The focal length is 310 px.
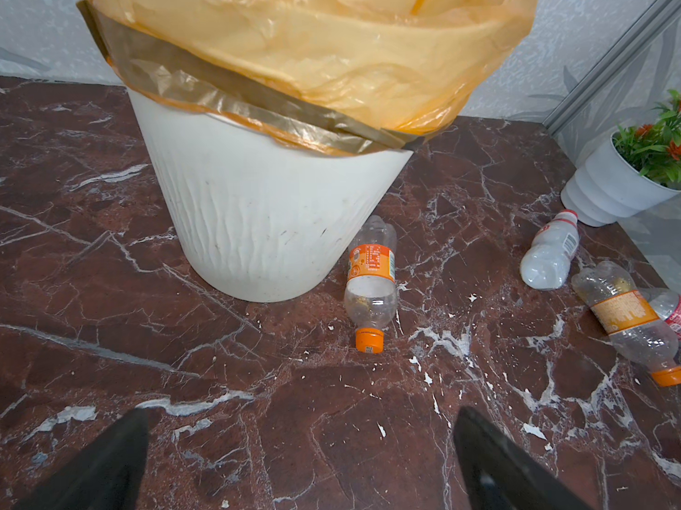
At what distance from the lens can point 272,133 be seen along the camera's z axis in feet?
0.484

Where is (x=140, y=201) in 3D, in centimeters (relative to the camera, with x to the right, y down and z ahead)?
(-26.4, -6.7, 37.4)

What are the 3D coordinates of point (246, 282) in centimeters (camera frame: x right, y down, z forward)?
(-10.0, 2.7, 31.2)

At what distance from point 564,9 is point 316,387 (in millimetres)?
749

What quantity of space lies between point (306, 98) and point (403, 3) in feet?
0.728

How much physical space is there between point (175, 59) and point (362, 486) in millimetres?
356

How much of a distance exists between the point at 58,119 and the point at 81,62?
120 mm

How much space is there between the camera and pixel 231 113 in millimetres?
142

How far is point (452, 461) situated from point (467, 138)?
1.839 feet

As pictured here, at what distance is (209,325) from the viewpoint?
1.078 ft

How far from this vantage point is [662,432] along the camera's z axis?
45.5 cm

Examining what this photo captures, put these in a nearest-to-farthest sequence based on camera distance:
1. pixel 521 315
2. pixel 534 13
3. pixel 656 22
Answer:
pixel 534 13 < pixel 521 315 < pixel 656 22

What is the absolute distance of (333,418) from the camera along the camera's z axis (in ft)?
1.075

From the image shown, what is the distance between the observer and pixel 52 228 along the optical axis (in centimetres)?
32.1

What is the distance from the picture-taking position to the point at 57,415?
0.815 ft

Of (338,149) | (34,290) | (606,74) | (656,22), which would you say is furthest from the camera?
(606,74)

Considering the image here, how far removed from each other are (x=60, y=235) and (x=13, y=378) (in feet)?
0.491

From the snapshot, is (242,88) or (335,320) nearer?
(242,88)

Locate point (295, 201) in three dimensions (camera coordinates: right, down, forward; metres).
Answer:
(-0.031, -0.034, 0.202)

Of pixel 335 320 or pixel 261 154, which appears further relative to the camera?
pixel 335 320

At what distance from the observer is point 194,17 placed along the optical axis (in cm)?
10.9

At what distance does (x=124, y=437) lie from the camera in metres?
0.076
